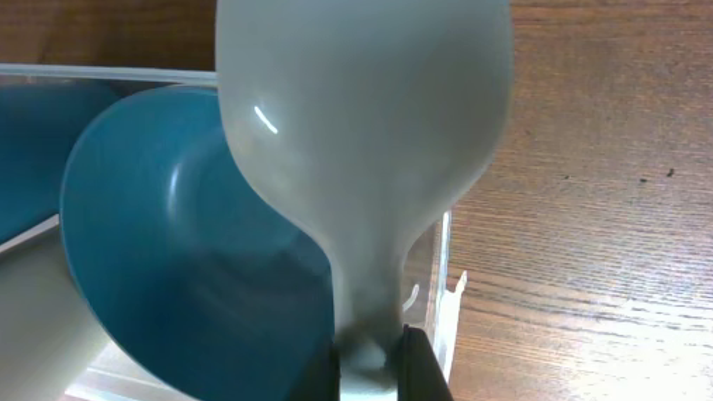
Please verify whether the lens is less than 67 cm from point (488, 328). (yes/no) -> Yes
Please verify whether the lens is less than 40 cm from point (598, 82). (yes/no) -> Yes
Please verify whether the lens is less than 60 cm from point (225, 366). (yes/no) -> Yes
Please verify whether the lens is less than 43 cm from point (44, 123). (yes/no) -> Yes
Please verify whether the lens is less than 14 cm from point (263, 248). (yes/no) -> No
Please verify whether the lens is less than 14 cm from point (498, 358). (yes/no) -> No
